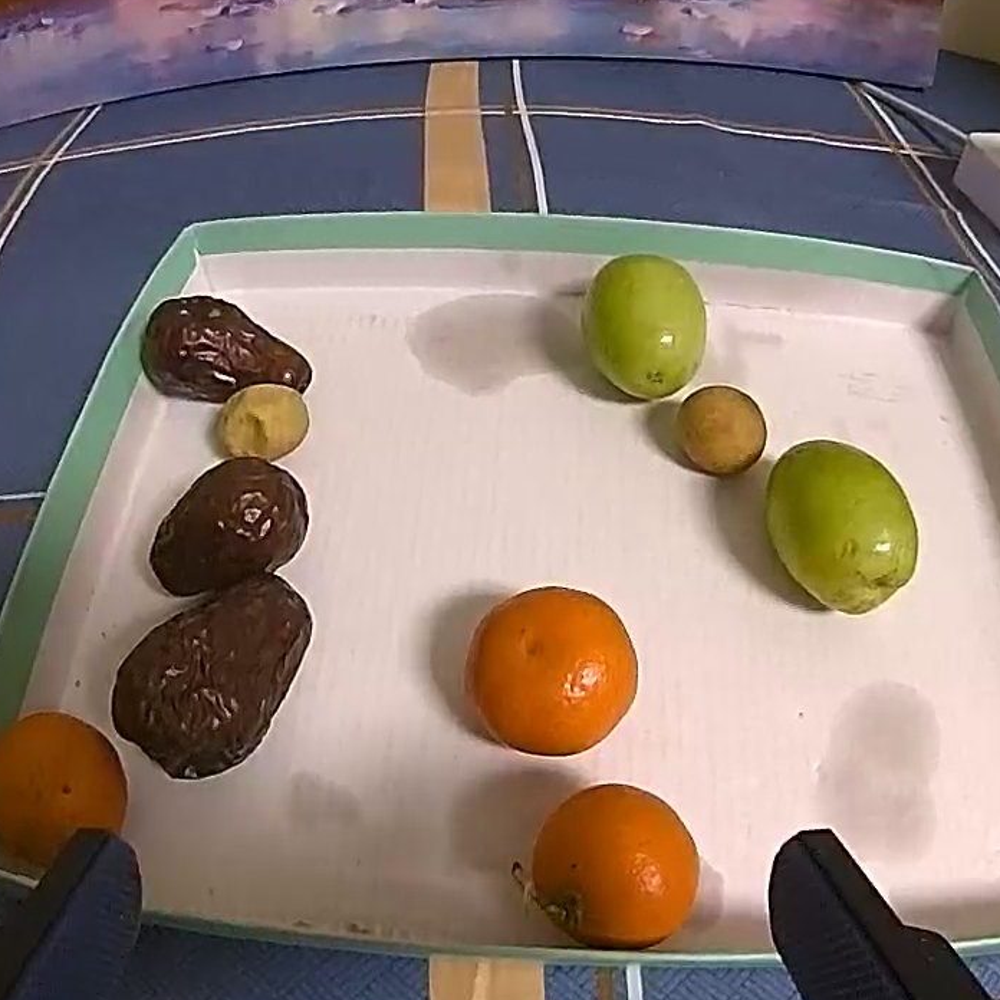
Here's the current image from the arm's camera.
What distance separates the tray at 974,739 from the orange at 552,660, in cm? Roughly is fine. 12 centimeters
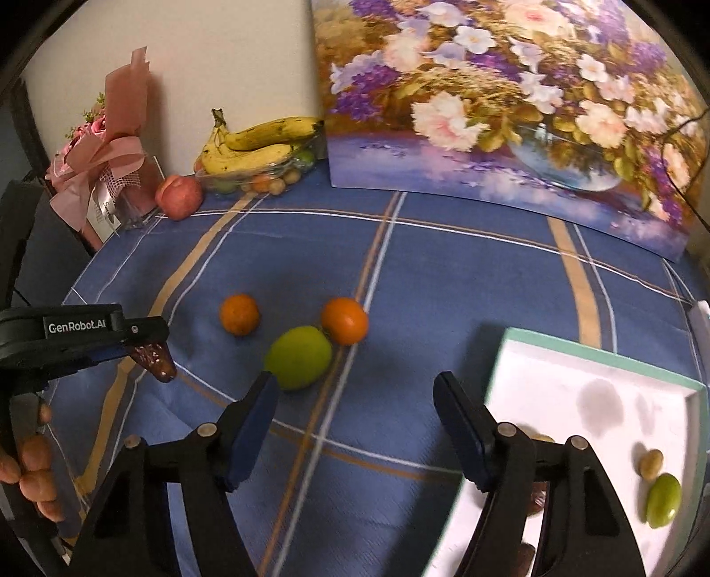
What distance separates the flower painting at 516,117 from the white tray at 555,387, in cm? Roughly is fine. 28 centimeters
